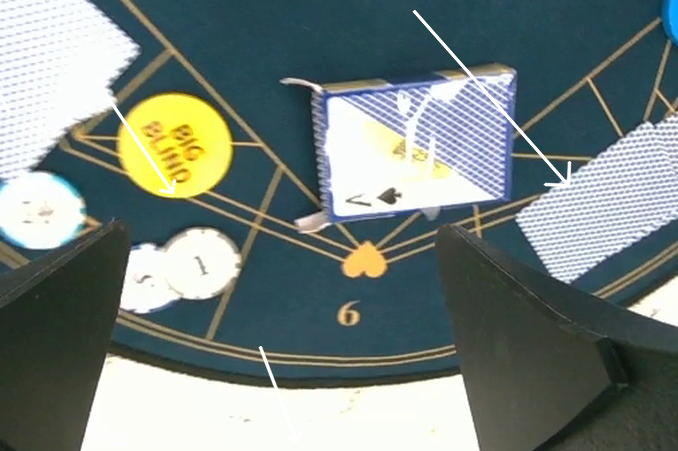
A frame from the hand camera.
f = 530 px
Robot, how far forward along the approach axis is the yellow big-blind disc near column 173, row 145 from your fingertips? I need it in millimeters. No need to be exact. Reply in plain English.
About 85 millimetres.
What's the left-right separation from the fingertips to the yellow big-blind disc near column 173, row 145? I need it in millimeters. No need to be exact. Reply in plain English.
Something like 54 millimetres left.
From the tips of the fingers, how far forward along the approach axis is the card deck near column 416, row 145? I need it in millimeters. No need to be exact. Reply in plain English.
86 millimetres from the fingertips.
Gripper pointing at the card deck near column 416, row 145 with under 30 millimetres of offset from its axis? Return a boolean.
False
